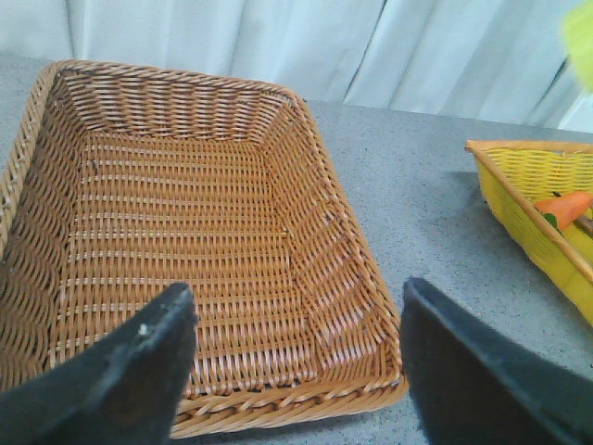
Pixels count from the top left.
**Can you measure the point at x=129, y=74 to the point at x=180, y=213? I need it in centimetres.**
~14.3 centimeters

**Would the point at x=235, y=54 be farther from the viewpoint than the point at x=269, y=209? Write 1 for yes and 0 for no.**
1

**Distance from camera to the point at x=466, y=91: does it exceed 40 centimeters? Write 1 for yes and 0 for no.**
1

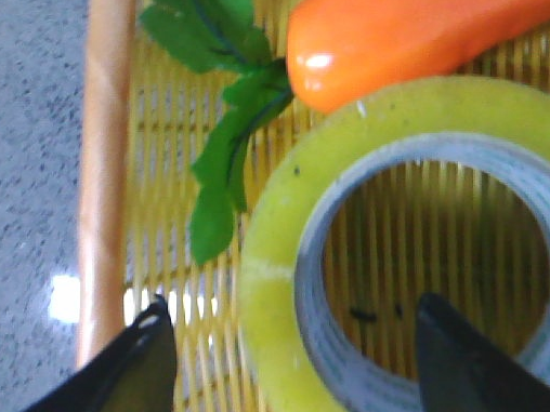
**Can you measure the point at x=471, y=85 to the point at x=36, y=171? I need it in centimetres.**
~18.2 centimeters

**Would the point at x=30, y=356 be farther from the viewpoint than the point at x=357, y=401? Write 1 for yes and 0 for no.**
1

**Distance from camera to the point at x=36, y=171: does it exceed 31 centimeters? Write 1 for yes and 0 for no.**
0

